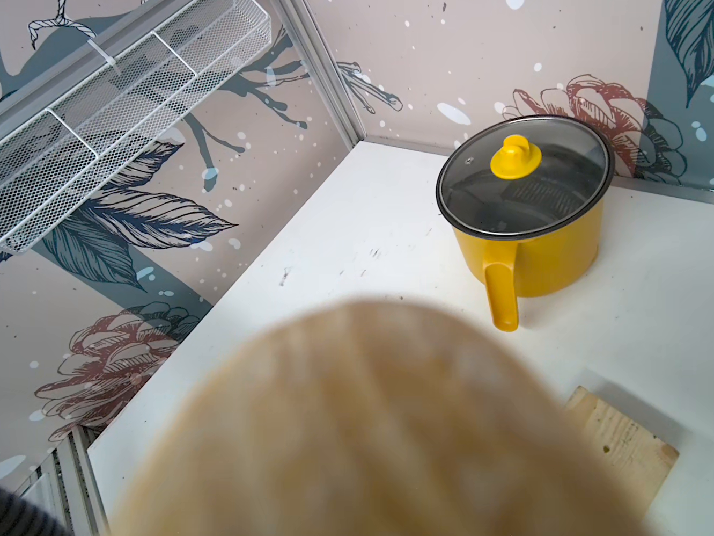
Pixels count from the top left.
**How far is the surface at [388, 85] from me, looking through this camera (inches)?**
Estimated at 26.1 inches.

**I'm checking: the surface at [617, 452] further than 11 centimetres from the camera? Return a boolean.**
true

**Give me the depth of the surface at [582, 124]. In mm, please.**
It's 362 millimetres away.

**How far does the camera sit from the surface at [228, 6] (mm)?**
Roughly 568 millimetres from the viewpoint.

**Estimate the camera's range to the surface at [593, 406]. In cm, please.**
It's roughly 29.5 centimetres from the lens.

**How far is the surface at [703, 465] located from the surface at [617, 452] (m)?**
Roughly 0.075 metres in a straight line.

